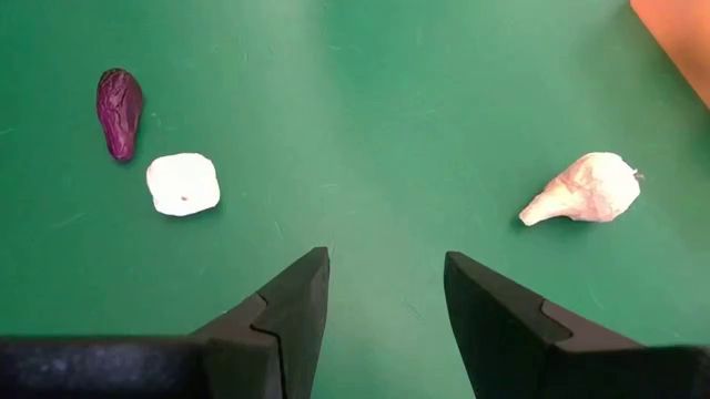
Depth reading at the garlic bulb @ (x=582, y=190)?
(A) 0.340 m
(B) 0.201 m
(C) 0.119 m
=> B
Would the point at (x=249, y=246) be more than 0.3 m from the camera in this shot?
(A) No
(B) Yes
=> A
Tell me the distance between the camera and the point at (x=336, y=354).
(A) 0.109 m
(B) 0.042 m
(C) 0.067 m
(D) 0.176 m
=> D
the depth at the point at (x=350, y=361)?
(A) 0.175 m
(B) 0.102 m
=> A
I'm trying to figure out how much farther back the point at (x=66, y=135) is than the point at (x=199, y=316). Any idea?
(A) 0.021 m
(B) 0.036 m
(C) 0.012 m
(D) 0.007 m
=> B
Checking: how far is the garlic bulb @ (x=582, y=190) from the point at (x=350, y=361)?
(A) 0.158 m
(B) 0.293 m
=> A
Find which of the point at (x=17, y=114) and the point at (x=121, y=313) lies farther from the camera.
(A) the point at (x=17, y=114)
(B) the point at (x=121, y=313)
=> A
